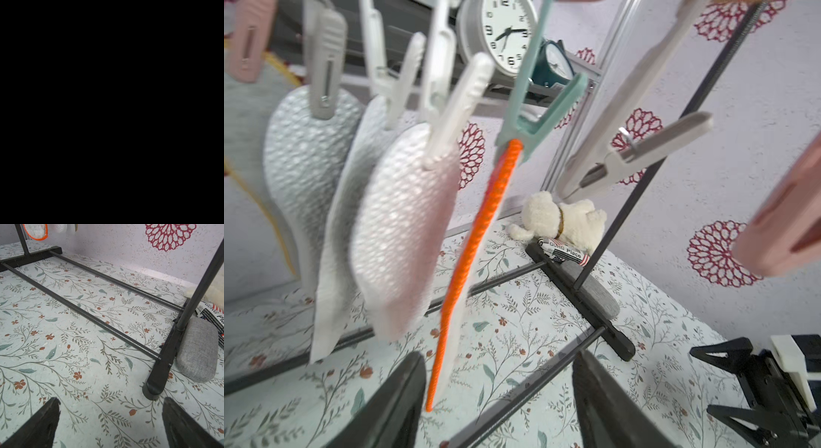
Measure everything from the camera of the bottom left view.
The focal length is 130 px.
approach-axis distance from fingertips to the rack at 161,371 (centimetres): 9.6
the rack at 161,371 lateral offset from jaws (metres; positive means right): 0.083
